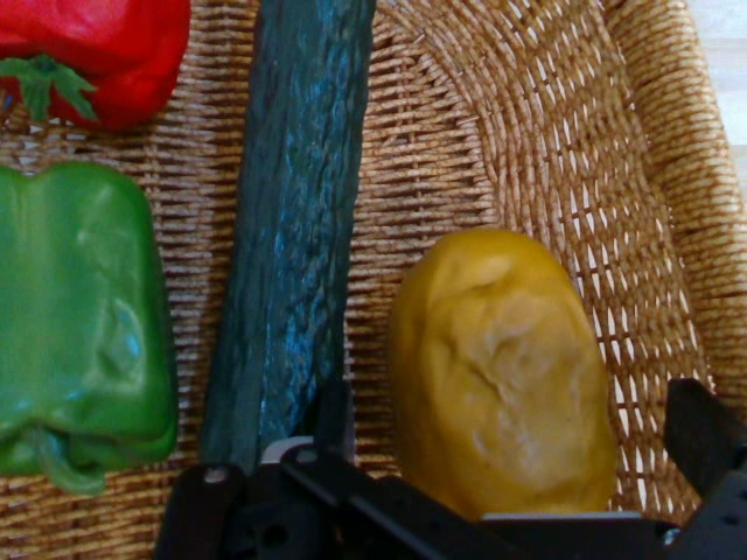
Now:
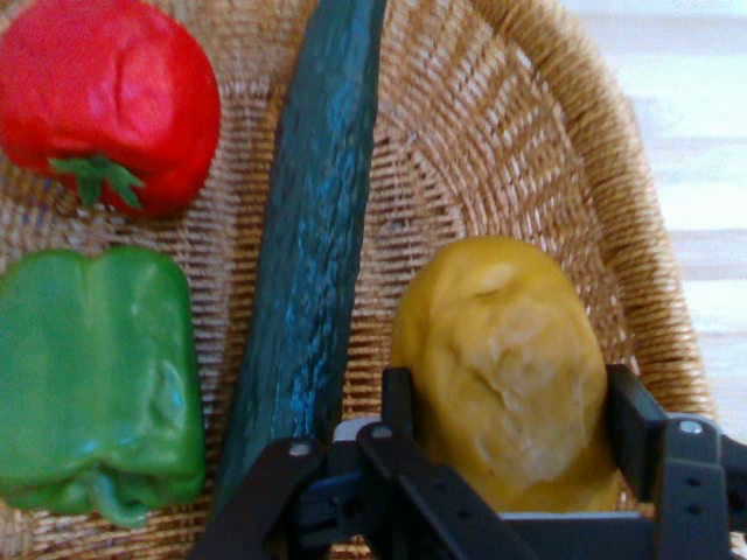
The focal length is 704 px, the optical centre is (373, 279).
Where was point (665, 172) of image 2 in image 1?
[713, 79]
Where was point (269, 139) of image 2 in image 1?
[250, 39]
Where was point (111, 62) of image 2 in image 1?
out of view
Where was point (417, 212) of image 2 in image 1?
[424, 126]
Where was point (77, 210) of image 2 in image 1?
[30, 126]
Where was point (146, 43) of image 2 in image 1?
out of view
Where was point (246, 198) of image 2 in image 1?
[225, 110]
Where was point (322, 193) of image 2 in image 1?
[312, 99]
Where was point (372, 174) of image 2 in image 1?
[372, 81]
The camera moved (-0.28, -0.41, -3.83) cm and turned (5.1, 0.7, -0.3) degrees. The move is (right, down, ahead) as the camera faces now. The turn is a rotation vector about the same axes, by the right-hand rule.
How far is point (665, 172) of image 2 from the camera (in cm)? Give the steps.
Match in image 1: (713, 79)
Lens distortion: small
Without the rotation = (713, 79) rotated by (-5.1, -0.7, 0.3) degrees = (696, 148)
Disparity in x = 696 - 665 = 31 px
Pixels from centre = 696 - 373 = 323 px
Depth = (focal length * move right - pixels from centre * move ahead) / disparity = (704 * (-0.28) - 323 * (-3.83)) / 31 = (-197.12 - (-1237.09)) / 31 = 1039.97 / 31 = 33.5 cm
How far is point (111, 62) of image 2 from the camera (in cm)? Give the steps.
Match in image 1: out of view, so can't triangulate
Depth ~ 23.8 cm
